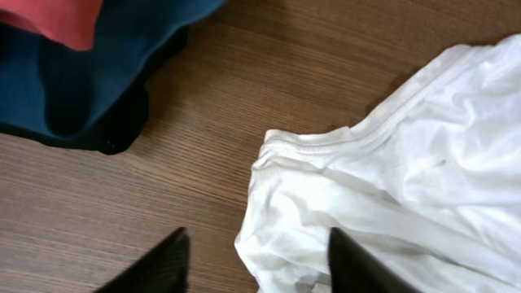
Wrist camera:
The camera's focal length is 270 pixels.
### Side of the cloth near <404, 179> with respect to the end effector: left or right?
I'm going with right.

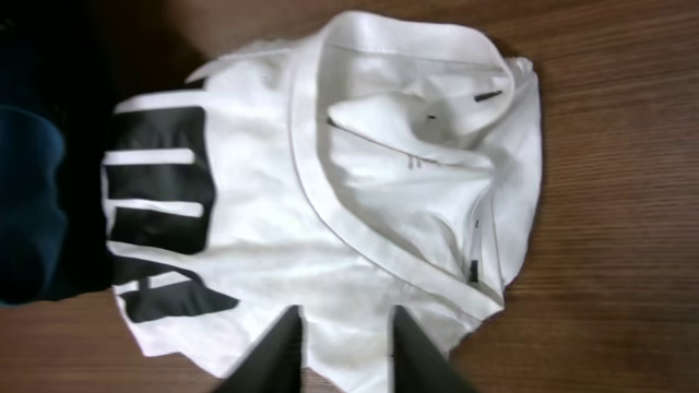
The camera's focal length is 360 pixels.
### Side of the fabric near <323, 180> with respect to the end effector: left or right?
I'm going with left.

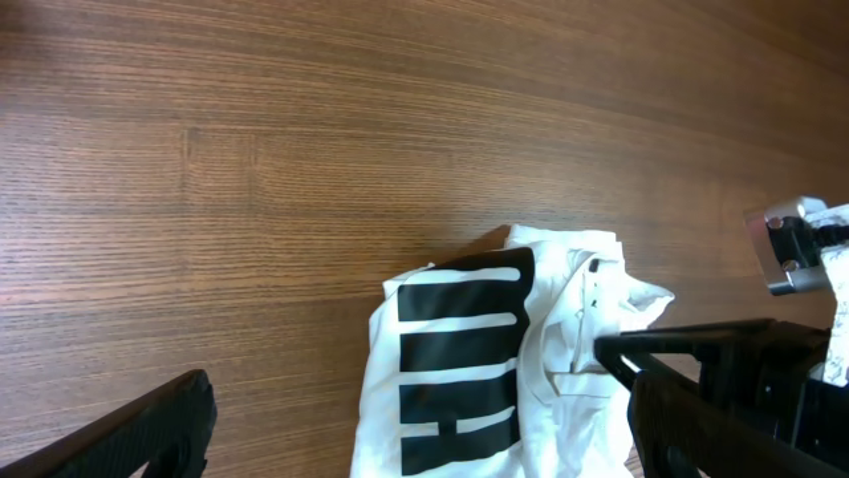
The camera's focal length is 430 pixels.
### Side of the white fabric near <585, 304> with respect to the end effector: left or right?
I'm going with right.

